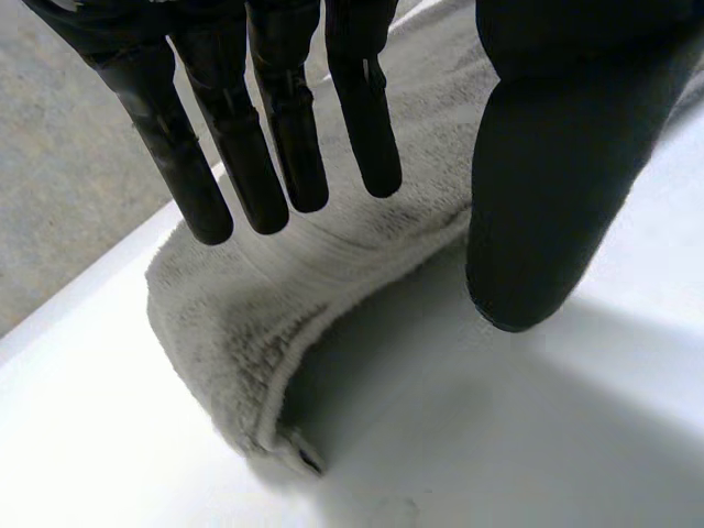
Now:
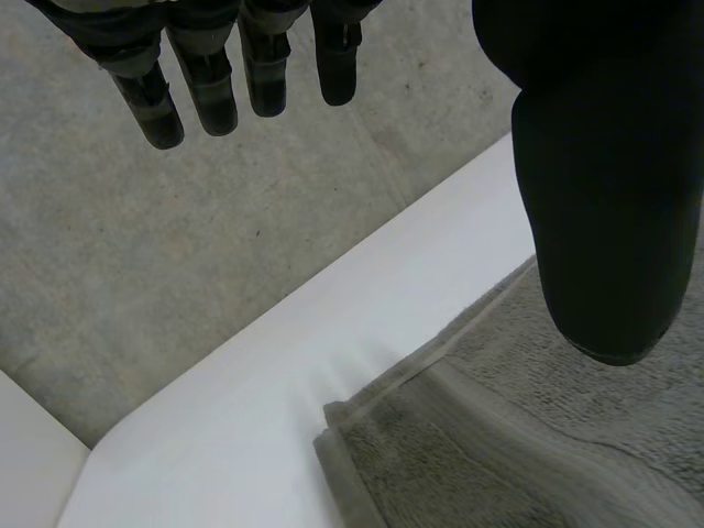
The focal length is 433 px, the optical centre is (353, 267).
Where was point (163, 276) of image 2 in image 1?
[20, 176]
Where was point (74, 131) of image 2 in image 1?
out of view
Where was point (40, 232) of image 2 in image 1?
out of view
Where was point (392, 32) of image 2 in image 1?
out of view
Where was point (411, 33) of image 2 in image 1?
out of view
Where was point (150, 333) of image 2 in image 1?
[14, 244]
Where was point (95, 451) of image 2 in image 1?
out of view
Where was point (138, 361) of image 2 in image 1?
[4, 276]
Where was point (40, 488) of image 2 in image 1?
out of view
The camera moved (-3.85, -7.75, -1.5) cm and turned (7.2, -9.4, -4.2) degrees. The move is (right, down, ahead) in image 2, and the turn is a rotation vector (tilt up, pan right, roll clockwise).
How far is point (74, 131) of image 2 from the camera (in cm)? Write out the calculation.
Match in image 1: out of view, so can't triangulate
Depth by eye ≈ 51.9 cm
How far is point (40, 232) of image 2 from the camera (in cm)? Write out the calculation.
Match in image 1: out of view, so can't triangulate
Depth by eye ≈ 52.8 cm
